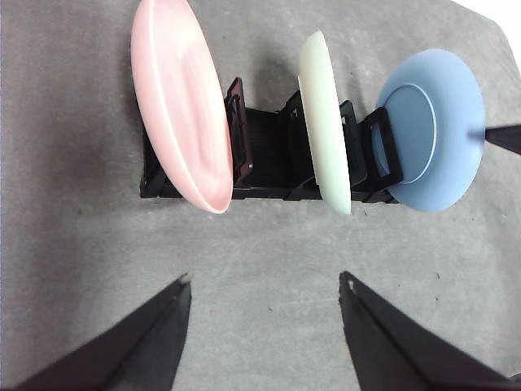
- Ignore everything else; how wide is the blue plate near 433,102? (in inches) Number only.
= 4.2
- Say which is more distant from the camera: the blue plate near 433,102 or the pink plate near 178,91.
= blue plate
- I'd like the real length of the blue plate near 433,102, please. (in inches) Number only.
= 7.5
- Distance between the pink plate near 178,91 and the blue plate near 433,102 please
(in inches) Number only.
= 11.0
